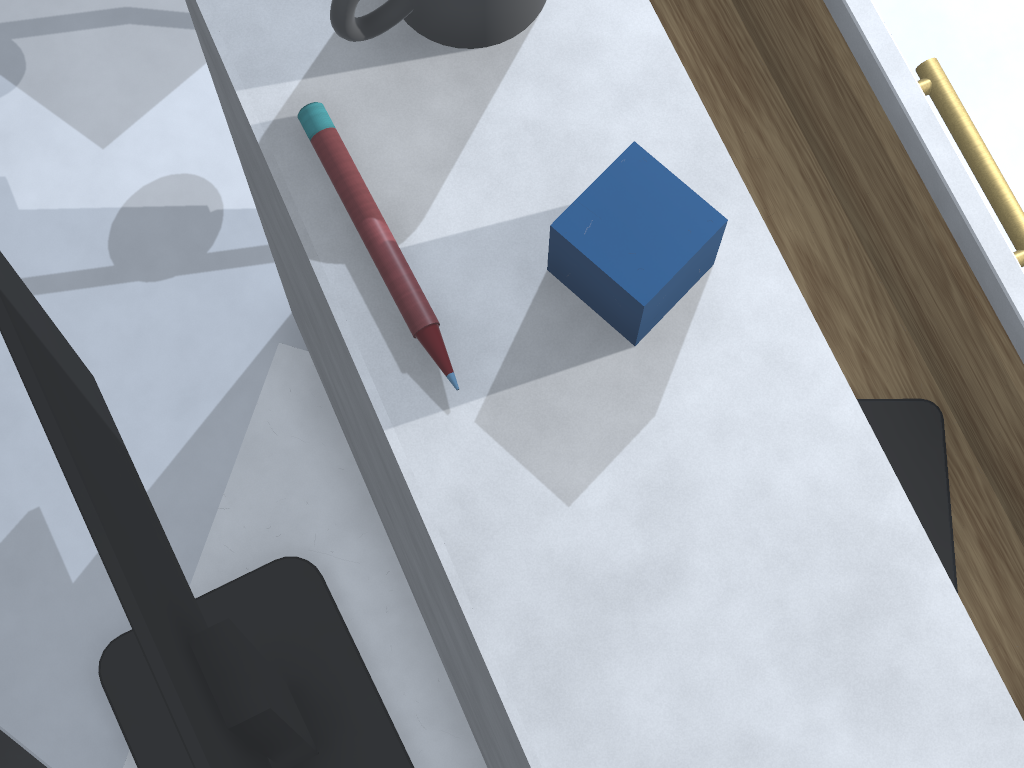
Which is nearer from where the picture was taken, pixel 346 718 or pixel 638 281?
pixel 638 281

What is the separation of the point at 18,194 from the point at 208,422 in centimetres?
23.7

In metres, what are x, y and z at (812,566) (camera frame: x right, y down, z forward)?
(0.118, 0.071, 0.693)

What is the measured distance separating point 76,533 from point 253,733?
32.4 centimetres

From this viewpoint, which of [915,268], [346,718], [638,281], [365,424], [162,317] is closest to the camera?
[638,281]

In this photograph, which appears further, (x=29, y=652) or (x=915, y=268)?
(x=29, y=652)

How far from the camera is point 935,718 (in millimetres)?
676

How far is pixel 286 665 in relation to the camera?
1235 millimetres

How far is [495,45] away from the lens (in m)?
0.758

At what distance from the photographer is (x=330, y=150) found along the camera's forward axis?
73.1 cm

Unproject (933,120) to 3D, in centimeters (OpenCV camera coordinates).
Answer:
(18.0, -11.3, 75.7)

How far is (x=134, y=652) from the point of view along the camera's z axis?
1.237 metres

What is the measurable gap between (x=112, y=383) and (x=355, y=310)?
627 mm

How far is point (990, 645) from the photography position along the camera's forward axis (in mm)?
794

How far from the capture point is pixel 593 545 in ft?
2.281

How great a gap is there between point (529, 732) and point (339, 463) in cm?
63.3

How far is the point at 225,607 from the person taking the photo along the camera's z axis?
1247 millimetres
